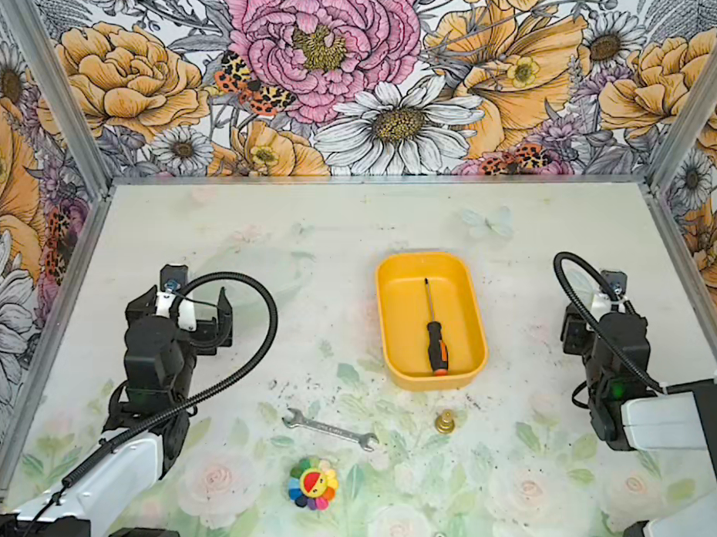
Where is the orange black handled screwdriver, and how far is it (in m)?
(439, 356), 0.942 m
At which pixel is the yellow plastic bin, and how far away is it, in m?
(456, 295), 1.056 m
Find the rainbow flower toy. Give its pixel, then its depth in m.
(312, 479), 0.832 m
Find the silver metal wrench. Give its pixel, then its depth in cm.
(297, 421), 90.1 cm
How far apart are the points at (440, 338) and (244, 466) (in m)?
0.367
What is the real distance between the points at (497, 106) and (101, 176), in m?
0.831
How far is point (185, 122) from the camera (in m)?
1.166
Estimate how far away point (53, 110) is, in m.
1.091
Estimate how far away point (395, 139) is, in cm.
120.3
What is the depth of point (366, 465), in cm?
86.3
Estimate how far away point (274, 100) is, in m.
1.130
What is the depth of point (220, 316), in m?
0.811
